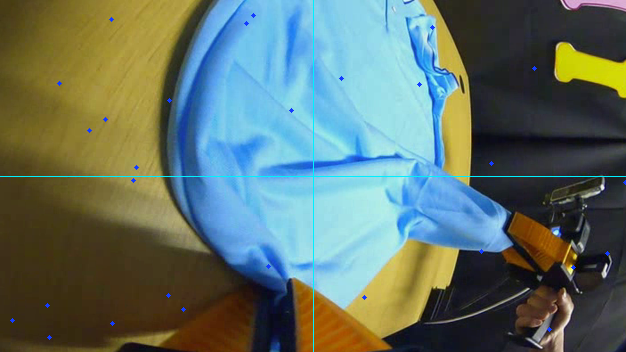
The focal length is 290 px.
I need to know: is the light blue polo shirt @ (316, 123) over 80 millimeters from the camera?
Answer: Yes.
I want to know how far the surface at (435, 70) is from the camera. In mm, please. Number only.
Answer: 335
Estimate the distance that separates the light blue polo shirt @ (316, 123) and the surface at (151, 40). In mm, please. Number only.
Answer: 100
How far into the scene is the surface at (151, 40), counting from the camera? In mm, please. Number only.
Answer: 89
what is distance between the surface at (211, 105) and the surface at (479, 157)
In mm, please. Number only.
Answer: 962
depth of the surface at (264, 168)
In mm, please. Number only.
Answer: 132
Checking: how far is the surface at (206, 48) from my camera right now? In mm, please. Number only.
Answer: 102
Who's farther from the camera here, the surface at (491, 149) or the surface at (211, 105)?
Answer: surface at (491, 149)
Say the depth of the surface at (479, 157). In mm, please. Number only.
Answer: 848
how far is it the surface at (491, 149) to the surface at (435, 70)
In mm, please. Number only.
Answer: 675
